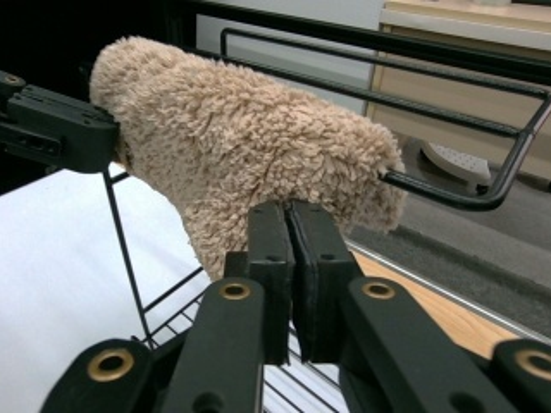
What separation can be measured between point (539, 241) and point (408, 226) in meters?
0.466

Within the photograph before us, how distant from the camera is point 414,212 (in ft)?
5.093

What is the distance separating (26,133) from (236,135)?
0.087 m

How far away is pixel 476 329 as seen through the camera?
1.330 ft

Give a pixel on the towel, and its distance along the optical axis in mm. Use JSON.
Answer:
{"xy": [233, 147], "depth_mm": 127}

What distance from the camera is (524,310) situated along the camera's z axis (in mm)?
1182

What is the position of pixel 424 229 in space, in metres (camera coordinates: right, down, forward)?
(0.566, 0.089, 1.464)

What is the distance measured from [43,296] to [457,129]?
127.5cm

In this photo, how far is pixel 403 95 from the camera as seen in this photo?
1.326 m

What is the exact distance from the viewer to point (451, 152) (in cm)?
172.8

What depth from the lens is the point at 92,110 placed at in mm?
159

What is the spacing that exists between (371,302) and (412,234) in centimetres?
146.1

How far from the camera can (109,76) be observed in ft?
0.527

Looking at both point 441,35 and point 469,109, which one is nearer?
point 441,35

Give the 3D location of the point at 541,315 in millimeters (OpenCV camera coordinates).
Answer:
(798, 329, 1170)

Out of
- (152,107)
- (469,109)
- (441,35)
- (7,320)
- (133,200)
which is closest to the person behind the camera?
(152,107)

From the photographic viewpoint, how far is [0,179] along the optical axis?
141.5 centimetres

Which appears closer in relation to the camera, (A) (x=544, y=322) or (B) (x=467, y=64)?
(B) (x=467, y=64)
